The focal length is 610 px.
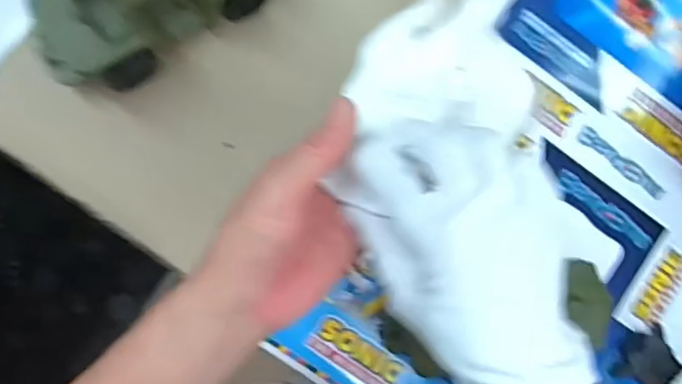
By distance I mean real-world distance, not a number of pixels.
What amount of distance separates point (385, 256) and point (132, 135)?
369mm

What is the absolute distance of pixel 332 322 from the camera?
537mm

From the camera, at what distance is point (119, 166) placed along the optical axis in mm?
591

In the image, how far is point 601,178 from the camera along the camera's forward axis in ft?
1.863

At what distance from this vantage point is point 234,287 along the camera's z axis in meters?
0.293

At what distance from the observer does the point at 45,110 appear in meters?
0.565

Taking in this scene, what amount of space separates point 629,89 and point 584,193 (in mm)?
113

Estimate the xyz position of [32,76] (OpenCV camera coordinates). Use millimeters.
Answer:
(-252, -91, 559)

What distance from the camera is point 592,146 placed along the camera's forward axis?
1.852 feet

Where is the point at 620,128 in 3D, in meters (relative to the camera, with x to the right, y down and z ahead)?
(0.267, -0.059, 0.563)

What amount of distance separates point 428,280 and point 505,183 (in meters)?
0.059

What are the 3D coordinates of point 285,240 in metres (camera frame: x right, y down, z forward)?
(-0.025, 0.025, 0.297)

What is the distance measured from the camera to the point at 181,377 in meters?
0.296

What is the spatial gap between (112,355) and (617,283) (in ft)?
1.466

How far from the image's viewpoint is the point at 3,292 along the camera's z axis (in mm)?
1062

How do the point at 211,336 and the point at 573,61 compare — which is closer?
the point at 211,336

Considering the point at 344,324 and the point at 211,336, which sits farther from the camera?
the point at 344,324

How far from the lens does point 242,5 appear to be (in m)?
0.560

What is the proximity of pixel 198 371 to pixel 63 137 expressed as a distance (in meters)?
0.342

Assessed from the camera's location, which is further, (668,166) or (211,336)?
(668,166)
